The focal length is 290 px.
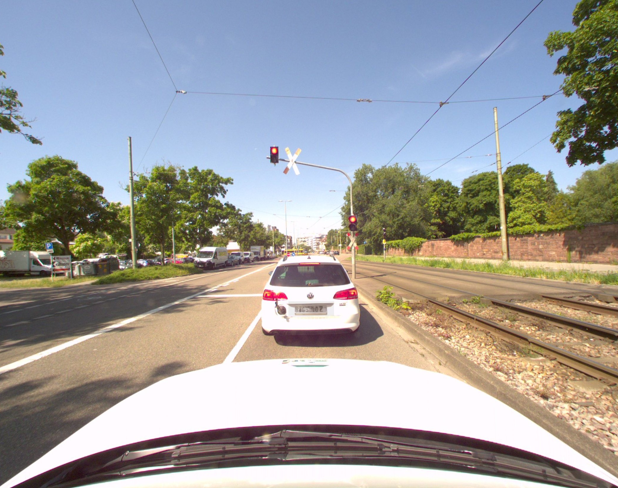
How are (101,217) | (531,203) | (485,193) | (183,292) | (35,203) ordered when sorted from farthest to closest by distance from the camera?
(485,193) > (531,203) > (101,217) > (35,203) > (183,292)

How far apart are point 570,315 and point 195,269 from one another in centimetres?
2612

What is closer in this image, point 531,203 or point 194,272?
point 194,272

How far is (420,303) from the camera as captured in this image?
7450mm

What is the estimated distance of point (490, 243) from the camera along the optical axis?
23063 mm

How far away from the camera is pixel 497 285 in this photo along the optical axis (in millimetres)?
9896

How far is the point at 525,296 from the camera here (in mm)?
8014

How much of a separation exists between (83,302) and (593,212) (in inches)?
3349

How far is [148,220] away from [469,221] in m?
80.2

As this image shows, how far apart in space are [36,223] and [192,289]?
17100 mm

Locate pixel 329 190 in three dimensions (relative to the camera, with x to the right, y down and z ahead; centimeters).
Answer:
(144, -383, 2094)

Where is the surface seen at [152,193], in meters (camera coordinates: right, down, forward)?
(-12.82, -4.05, 23.28)

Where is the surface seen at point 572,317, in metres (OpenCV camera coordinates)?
(5.38, 1.49, 5.99)

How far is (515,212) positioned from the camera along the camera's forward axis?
6955cm

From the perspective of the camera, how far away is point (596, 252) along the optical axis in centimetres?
1479

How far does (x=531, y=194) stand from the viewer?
68.9 m

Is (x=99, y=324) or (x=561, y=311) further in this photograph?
(x=561, y=311)

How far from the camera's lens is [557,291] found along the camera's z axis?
815cm

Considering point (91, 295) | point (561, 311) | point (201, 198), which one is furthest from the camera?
point (201, 198)

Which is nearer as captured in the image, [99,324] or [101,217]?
[99,324]

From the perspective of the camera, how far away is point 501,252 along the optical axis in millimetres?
21746

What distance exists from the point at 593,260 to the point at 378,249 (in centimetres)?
4230

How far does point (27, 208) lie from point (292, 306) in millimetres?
26746
